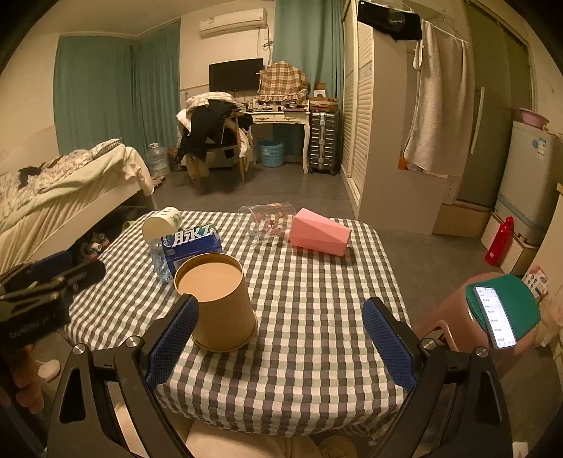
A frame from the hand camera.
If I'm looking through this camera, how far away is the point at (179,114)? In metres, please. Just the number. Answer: 1.584
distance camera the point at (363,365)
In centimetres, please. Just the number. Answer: 20.4
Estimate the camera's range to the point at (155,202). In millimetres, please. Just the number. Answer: 1664
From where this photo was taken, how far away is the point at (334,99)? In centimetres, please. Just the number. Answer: 201.6
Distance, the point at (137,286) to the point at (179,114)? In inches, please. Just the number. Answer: 73.9
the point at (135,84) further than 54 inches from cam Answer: yep
